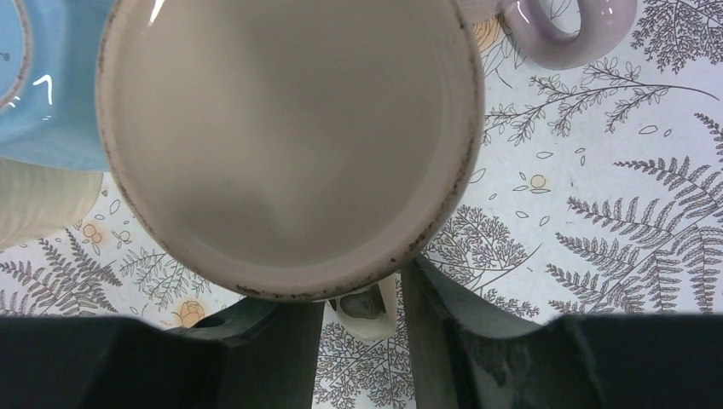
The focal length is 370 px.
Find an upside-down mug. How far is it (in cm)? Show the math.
Location: (281, 145)
Opposite edges: (106, 150), (478, 150)
Span in the image = 478 - 106 = 372 px
Real span ≈ 8.5 cm
Distance from the camera = focal length * real span / span in the image = 370 * 8.5 / 372 = 8.5 cm
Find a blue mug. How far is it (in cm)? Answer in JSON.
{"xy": [34, 85], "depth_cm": 10.2}
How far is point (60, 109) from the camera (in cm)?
10.5
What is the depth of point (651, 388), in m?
0.029
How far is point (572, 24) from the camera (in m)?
0.183
